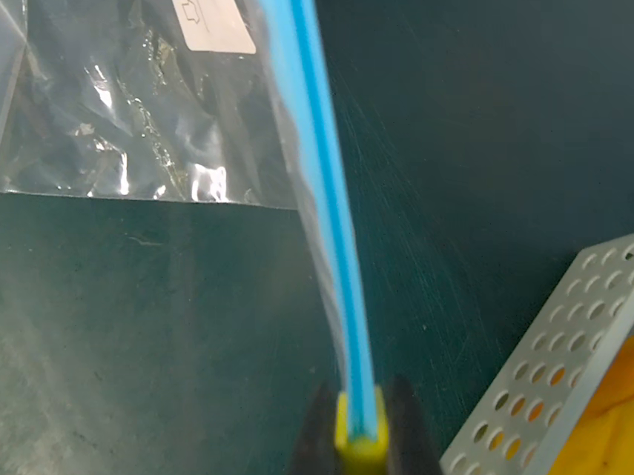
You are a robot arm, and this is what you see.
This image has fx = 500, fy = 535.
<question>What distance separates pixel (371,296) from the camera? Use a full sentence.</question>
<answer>From the look of it, pixel (371,296) is 243 mm from the camera.</answer>
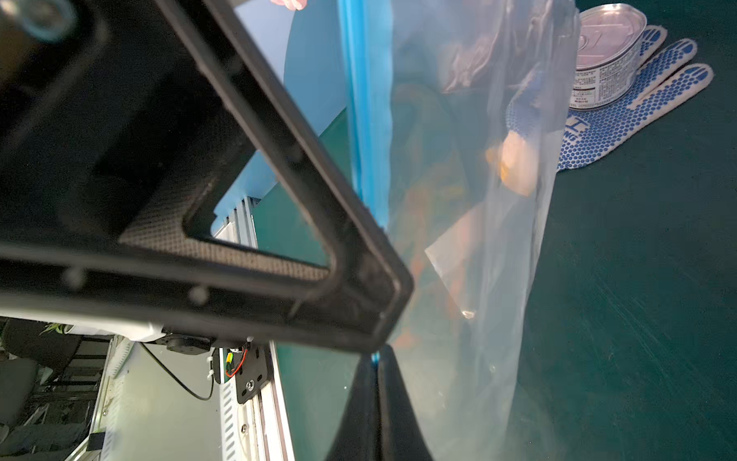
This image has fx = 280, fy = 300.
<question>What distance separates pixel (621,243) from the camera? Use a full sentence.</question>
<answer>From the look of it, pixel (621,243) is 248 mm from the camera.</answer>
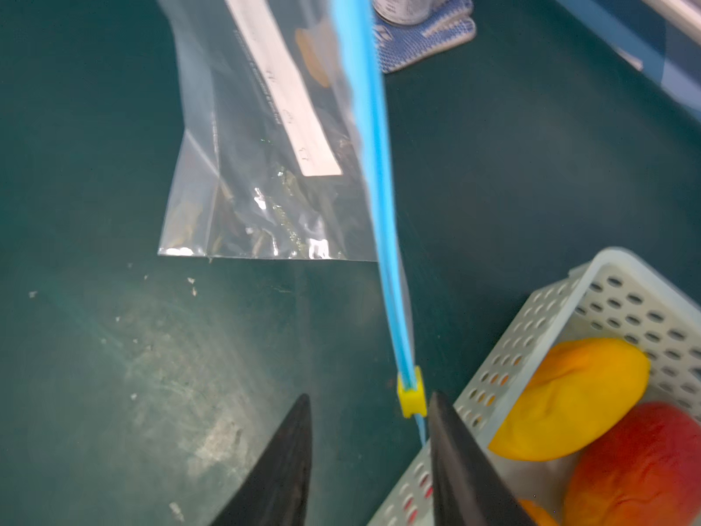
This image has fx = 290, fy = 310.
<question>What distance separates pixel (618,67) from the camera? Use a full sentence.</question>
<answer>From the look of it, pixel (618,67) is 314 mm from the camera.</answer>
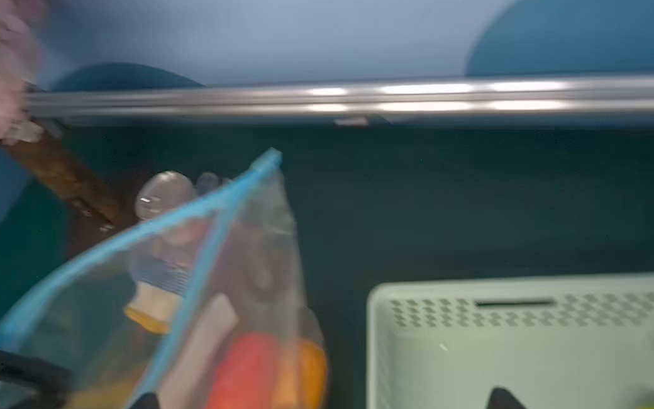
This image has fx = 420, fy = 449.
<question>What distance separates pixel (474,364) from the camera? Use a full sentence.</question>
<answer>From the look of it, pixel (474,364) is 423 mm from the camera.</answer>
